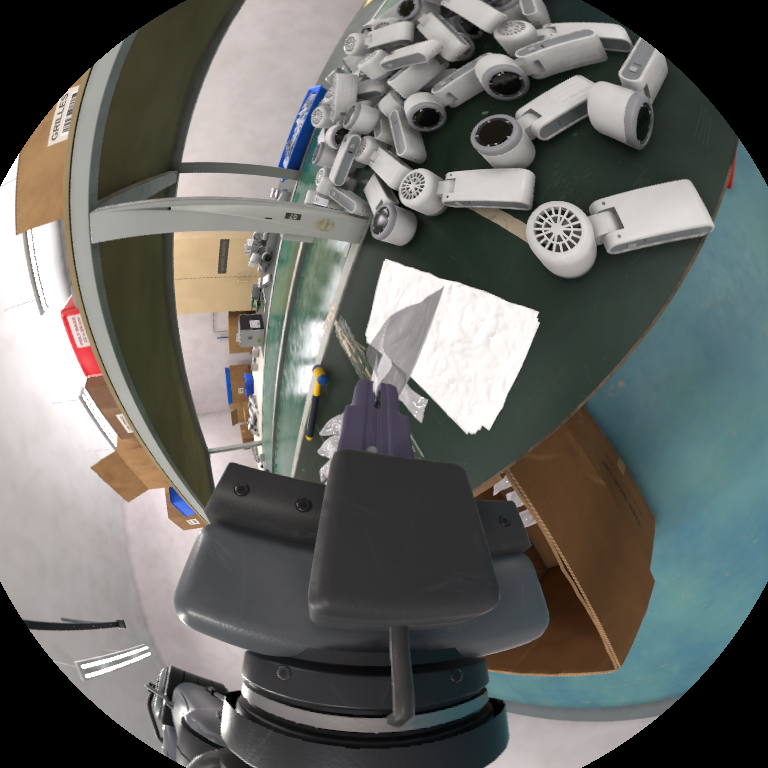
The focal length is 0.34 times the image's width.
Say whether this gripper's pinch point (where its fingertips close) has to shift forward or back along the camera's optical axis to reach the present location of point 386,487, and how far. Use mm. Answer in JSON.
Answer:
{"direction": "back", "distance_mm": 110}

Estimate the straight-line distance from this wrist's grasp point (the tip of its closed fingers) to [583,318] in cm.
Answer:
19.6

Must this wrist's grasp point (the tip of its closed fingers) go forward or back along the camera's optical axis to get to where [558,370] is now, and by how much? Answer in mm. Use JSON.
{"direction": "forward", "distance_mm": 47}

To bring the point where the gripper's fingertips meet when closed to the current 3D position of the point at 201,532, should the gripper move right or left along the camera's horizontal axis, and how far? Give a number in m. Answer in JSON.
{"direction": "left", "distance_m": 0.038}

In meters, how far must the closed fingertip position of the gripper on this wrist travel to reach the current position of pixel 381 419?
0.039

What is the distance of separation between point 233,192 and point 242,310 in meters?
1.426

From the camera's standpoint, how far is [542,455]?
16.80 inches

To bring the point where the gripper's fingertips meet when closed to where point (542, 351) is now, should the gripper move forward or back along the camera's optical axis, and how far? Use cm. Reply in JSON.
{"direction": "forward", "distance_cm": 5.9}

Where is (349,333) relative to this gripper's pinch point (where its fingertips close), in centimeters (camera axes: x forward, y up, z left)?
(36.7, 11.4, 6.4)

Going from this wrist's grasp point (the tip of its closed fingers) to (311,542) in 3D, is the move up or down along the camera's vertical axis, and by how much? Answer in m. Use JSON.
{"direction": "down", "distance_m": 0.028}

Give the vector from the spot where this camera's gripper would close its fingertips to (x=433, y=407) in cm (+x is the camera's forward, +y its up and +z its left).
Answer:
(19.2, -2.2, -7.4)

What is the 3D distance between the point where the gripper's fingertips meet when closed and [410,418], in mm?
244

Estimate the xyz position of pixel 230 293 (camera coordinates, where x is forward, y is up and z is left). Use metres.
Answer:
(2.477, 1.027, 1.741)

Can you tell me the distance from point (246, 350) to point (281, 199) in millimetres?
2618

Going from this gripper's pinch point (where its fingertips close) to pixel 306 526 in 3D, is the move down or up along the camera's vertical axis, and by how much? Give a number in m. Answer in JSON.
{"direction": "down", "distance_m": 0.025}

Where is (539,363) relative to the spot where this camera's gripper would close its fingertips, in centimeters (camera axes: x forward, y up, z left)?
(6.3, 3.0, -15.7)

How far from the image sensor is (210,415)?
416.5 centimetres

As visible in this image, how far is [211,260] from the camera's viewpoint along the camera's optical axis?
6.801ft

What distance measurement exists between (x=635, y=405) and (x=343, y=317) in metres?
0.946

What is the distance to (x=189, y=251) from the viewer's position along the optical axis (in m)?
1.859
